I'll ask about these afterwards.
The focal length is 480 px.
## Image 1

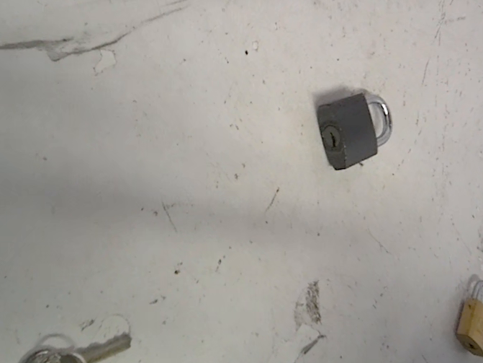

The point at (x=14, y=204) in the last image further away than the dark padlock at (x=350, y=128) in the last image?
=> No
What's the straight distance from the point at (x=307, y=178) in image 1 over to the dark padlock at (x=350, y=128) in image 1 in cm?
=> Approx. 3.2 cm
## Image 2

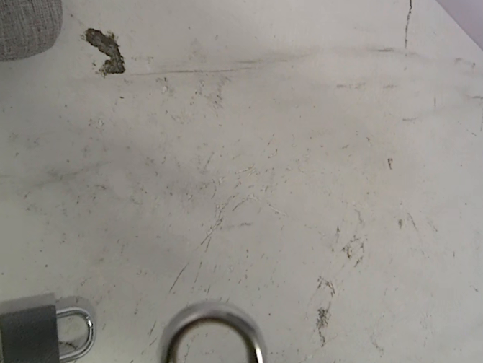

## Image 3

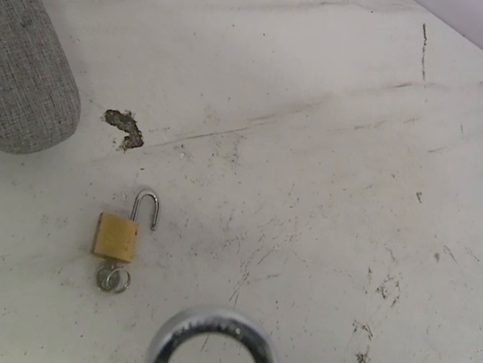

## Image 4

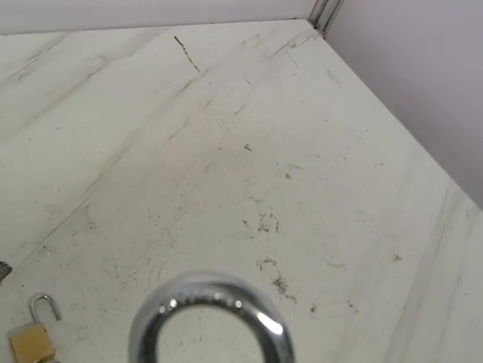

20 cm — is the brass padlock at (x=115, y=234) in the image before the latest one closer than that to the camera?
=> No
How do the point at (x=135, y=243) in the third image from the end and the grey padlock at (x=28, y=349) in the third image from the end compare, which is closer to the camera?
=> The grey padlock at (x=28, y=349) in the third image from the end
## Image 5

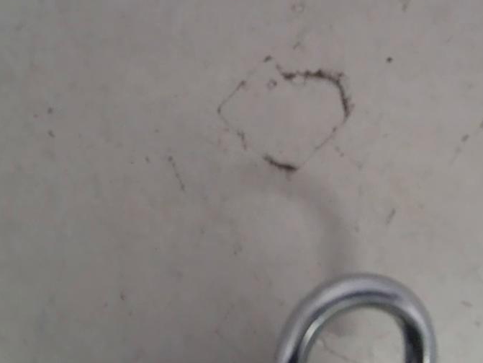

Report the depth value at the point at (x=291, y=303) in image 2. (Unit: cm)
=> Approx. 37.7 cm
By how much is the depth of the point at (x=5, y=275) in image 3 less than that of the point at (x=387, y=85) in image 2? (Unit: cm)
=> 23.2 cm
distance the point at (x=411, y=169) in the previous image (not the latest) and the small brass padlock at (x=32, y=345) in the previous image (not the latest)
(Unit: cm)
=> Approx. 51.0 cm
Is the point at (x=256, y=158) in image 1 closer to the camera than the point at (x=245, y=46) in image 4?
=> Yes
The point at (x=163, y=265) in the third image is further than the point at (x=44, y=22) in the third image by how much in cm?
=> Approx. 4.5 cm
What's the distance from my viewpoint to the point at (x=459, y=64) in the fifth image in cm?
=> Approx. 9.5 cm
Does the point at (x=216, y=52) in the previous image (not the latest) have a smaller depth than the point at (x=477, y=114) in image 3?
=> No
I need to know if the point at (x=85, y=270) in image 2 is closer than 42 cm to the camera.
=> Yes
